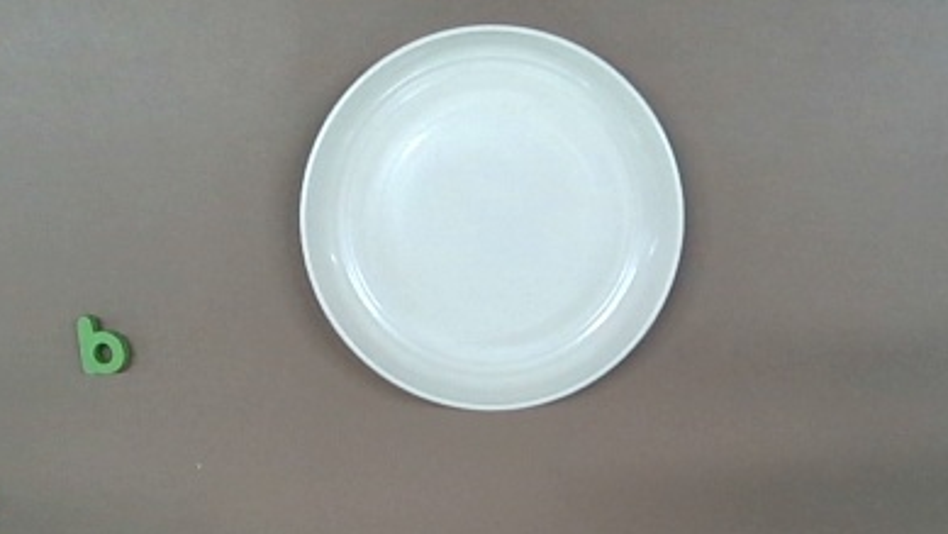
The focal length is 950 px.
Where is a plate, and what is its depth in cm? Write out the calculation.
Location: (493, 220)
Endpoints: (300, 217), (681, 217)
Size in the image = 681 - 300 = 381 px
Real size ~ 19.7 cm
Depth = focal length * real size / size in the image = 950 * 19.7 / 381 = 49.1 cm
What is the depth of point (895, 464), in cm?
53.6
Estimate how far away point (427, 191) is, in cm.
50.3
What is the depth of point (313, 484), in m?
0.541
